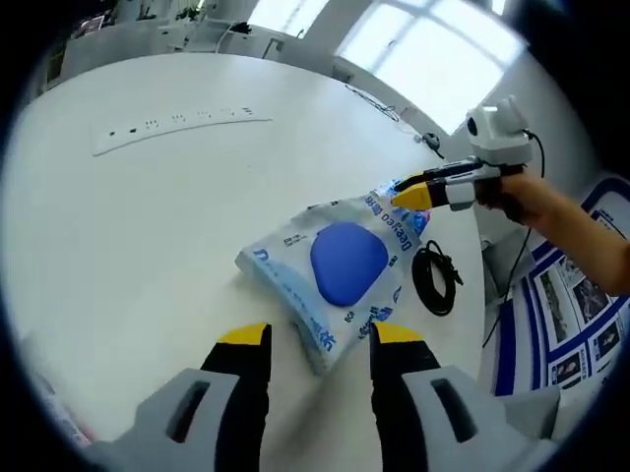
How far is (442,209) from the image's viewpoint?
1.616ft

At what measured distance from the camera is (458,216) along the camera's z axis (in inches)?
22.11

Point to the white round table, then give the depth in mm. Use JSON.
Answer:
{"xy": [148, 226], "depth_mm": 125}

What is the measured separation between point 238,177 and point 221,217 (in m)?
0.059

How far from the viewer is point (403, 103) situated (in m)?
1.815

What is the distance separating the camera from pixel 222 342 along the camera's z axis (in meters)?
0.081

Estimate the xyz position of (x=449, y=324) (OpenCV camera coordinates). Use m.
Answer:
(0.188, 0.133, 0.240)

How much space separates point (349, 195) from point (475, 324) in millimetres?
335

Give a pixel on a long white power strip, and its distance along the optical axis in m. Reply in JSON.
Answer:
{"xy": [172, 123], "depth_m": 0.197}

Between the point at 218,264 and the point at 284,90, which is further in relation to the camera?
the point at 284,90

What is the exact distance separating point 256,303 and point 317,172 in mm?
200

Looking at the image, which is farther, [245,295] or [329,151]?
[329,151]

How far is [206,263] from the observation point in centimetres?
13.9

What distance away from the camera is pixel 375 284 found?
205mm

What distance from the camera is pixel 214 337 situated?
0.370ft

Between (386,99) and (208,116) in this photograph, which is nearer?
(208,116)

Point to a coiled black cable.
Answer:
(435, 278)

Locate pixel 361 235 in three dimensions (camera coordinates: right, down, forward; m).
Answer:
(0.045, 0.002, 0.228)

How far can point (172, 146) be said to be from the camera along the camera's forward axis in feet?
0.587

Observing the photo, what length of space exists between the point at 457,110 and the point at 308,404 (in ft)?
8.052
